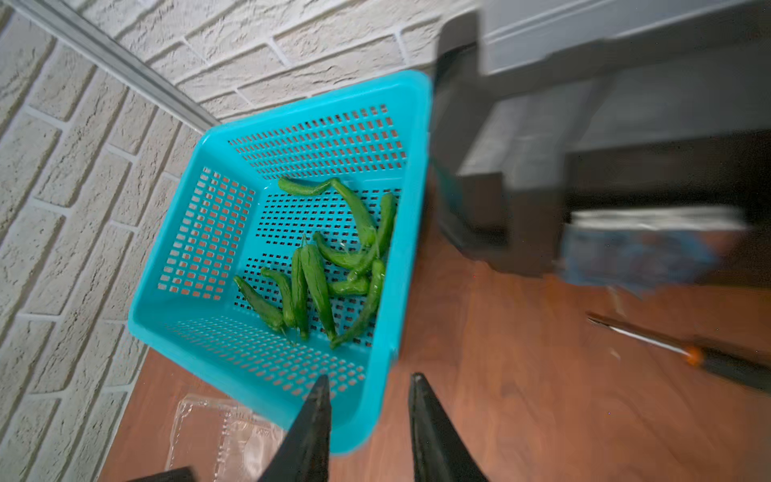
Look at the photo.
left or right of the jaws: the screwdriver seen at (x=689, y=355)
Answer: Going by the photo, right.
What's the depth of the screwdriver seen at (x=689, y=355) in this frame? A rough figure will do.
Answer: Its depth is about 17 centimeters.
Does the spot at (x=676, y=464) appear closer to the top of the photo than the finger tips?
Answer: No.
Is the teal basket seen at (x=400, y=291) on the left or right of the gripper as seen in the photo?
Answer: From what I can see, right.
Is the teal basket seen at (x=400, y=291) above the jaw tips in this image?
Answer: Yes.
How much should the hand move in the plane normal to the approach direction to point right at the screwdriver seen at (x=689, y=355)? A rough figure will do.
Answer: It's 19 centimeters right and 5 centimeters down.
